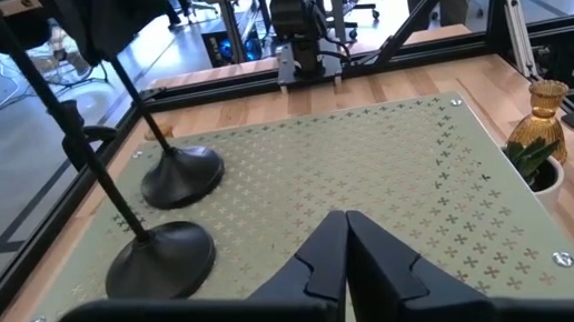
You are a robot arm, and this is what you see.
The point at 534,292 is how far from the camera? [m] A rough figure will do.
Maybe 0.17 m.

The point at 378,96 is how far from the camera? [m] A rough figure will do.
Maybe 0.65 m.

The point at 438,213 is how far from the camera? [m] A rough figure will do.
Maybe 0.22 m.

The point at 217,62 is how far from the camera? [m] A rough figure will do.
Maybe 2.66 m.

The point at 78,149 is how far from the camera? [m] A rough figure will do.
Maybe 0.18 m.

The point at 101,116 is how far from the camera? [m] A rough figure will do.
Maybe 3.15 m.

